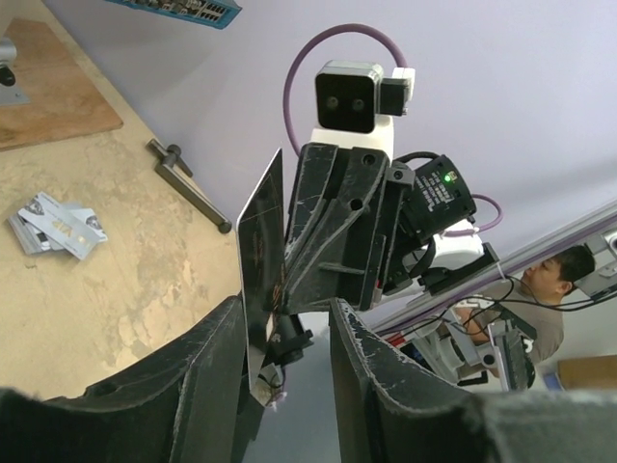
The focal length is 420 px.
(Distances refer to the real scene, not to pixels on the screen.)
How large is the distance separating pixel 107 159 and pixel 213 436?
2.367 feet

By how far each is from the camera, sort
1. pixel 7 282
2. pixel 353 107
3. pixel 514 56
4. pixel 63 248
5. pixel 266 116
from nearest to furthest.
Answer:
pixel 353 107 → pixel 7 282 → pixel 63 248 → pixel 514 56 → pixel 266 116

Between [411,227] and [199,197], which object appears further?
[199,197]

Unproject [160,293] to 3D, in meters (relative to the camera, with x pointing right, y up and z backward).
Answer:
(-0.233, -0.098, -0.650)

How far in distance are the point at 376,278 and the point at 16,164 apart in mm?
546

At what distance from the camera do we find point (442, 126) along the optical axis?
77.7cm

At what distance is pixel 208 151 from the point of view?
2.895 ft

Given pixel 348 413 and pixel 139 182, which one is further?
pixel 139 182

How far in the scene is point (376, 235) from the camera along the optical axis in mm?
260

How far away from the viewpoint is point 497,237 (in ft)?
2.803

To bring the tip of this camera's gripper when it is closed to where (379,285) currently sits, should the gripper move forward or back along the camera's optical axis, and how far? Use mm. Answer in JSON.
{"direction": "forward", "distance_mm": 120}

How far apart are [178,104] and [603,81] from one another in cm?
77.9

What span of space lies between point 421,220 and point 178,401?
0.289m

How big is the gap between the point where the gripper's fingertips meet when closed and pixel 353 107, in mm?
172

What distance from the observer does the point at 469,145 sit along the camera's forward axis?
783mm

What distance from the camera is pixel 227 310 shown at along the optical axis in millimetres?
122

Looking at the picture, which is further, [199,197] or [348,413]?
[199,197]

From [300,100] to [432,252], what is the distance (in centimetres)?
49.3

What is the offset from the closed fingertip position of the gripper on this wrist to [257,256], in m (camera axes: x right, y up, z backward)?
(-0.011, 0.016, -0.009)

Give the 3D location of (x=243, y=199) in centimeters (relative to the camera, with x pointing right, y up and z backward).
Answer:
(-14.3, 7.1, -91.6)

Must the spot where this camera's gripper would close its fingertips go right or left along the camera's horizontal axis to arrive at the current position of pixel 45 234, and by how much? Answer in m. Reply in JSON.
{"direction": "left", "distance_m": 0.320}

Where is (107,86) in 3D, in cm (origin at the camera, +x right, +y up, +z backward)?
(-39.8, 28.7, -81.7)

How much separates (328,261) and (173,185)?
2.161 feet

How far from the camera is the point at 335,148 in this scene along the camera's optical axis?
26.2 centimetres

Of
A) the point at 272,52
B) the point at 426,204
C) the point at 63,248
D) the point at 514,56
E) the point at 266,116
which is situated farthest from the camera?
the point at 266,116

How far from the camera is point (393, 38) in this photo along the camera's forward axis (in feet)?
2.386

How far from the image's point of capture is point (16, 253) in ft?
1.625
